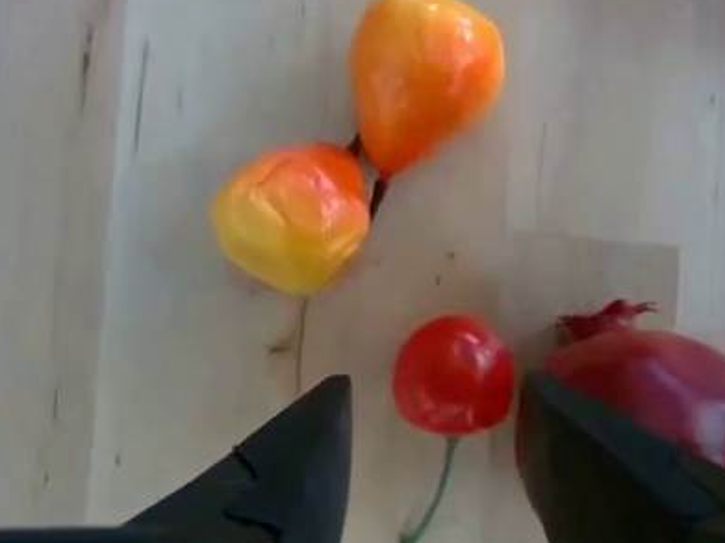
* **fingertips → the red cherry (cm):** 1.2
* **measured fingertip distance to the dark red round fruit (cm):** 3.6
